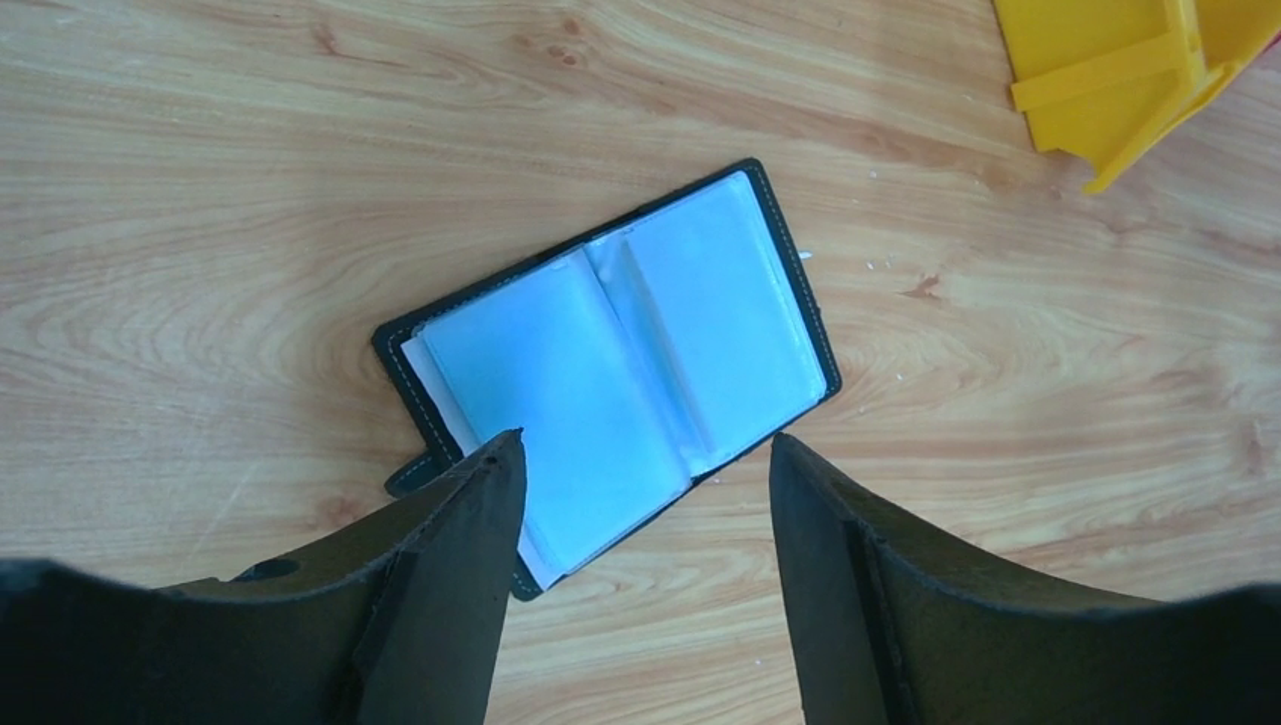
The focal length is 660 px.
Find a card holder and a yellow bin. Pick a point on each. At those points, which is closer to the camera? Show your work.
Card holder: at (638, 346), depth ≈ 23.2 cm
Yellow bin: at (1123, 64), depth ≈ 27.6 cm
Compare the depths: 23.2 < 27.6
Closer: card holder
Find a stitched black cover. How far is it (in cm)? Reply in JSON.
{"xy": [398, 331], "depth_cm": 20.0}
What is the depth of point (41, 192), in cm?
16.3
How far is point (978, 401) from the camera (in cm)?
32.8
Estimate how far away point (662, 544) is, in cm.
25.0
